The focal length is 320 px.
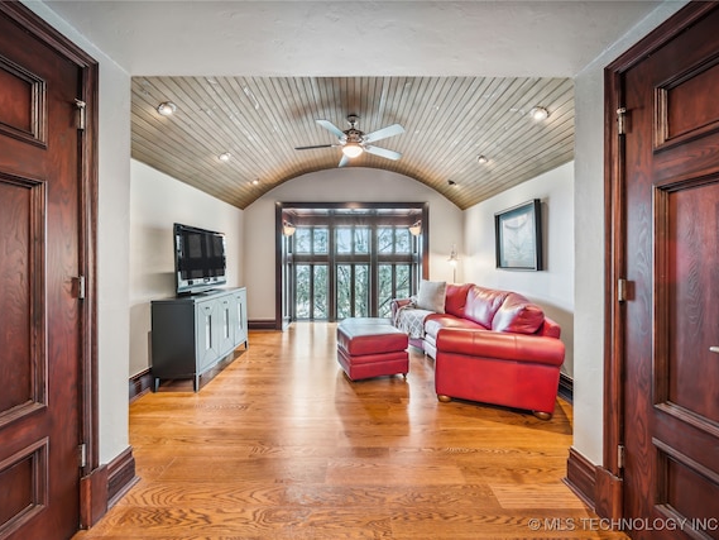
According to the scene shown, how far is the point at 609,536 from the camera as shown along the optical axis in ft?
5.04

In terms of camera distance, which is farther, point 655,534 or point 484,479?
point 484,479

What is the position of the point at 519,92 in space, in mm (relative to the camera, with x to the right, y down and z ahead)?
(1387, -1527, 2807)

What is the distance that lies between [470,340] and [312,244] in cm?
547

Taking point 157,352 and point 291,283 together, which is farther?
point 291,283

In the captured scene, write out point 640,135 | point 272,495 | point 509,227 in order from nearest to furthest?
point 640,135, point 272,495, point 509,227

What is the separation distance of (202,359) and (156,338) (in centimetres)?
51

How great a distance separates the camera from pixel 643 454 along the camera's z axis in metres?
1.44

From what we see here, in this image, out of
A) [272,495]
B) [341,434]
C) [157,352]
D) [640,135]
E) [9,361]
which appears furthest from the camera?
[157,352]

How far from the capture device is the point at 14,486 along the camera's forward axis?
1244 mm

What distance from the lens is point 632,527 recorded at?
150 cm

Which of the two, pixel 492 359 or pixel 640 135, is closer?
pixel 640 135

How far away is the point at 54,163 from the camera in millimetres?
1389

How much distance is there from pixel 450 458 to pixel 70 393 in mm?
2147

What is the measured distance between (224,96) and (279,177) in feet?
9.39

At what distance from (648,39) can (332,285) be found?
6.64 metres

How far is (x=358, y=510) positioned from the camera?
167 cm

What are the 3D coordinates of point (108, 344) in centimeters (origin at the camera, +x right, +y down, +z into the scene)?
(-132, 39, 167)

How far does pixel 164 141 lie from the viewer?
3.19 m

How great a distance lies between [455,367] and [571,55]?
2330mm

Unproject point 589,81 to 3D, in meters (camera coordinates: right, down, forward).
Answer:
(1.23, -1.00, 1.74)

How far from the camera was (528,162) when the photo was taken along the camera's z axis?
372 centimetres

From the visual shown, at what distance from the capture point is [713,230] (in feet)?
3.91
